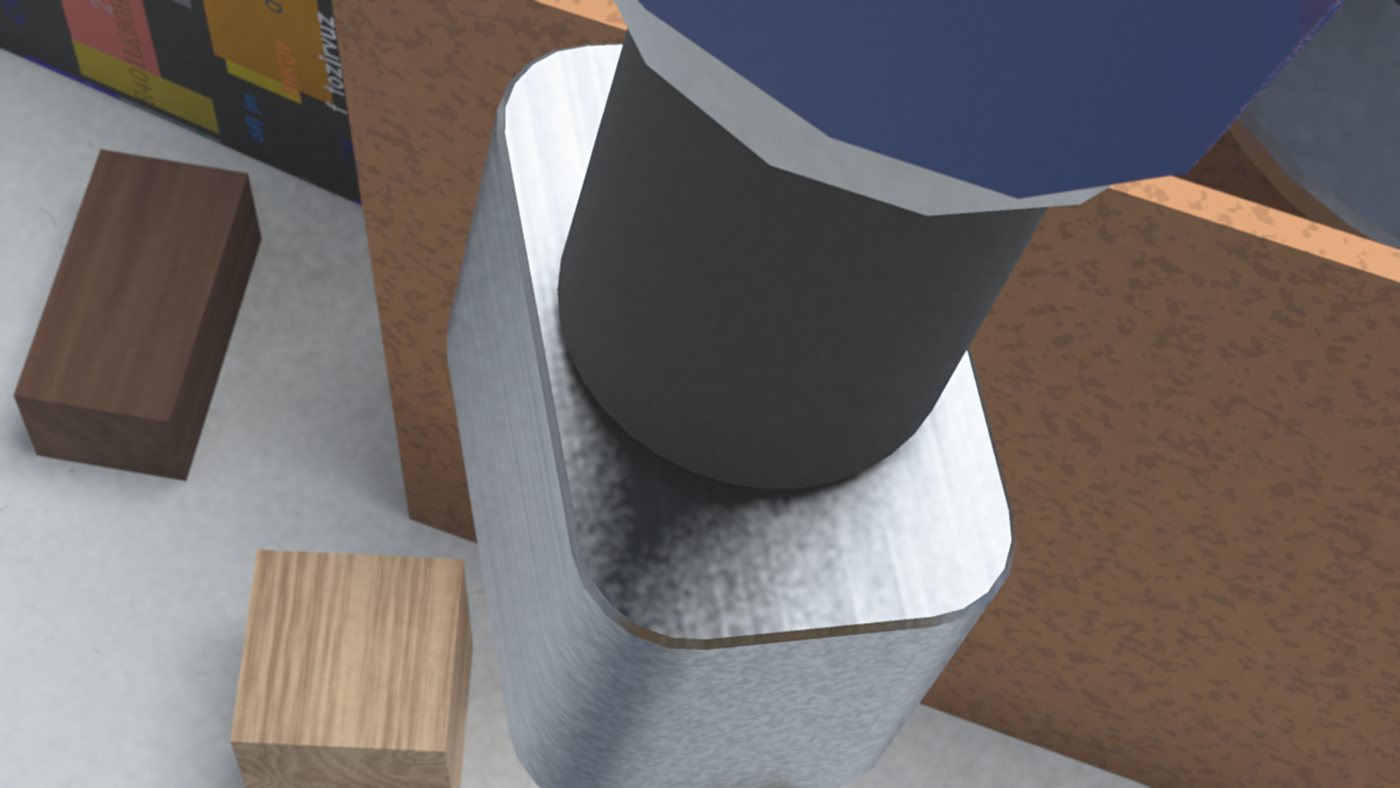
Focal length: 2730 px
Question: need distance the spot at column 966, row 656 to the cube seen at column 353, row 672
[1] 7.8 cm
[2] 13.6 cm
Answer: [2] 13.6 cm

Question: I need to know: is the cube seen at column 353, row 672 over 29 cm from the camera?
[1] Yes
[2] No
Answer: [1] Yes

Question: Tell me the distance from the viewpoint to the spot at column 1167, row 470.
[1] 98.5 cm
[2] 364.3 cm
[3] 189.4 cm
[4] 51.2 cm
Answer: [4] 51.2 cm

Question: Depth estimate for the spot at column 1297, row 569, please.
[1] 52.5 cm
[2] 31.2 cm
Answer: [1] 52.5 cm

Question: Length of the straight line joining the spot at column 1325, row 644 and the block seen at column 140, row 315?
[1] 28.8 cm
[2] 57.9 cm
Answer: [1] 28.8 cm

